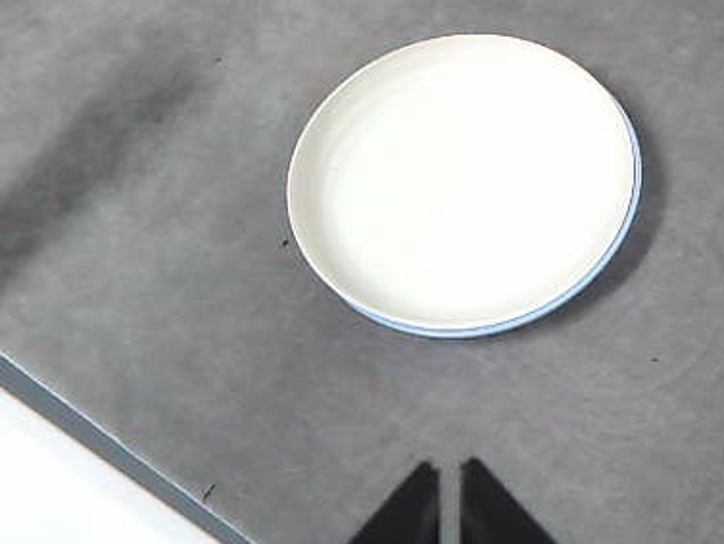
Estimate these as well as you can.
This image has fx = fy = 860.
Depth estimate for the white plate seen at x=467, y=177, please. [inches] 20.3 inches
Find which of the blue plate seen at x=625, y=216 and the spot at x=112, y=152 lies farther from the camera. the spot at x=112, y=152
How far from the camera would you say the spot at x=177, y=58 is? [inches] 25.7 inches
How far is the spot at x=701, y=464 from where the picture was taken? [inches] 15.8 inches
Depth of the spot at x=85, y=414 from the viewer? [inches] 20.8 inches
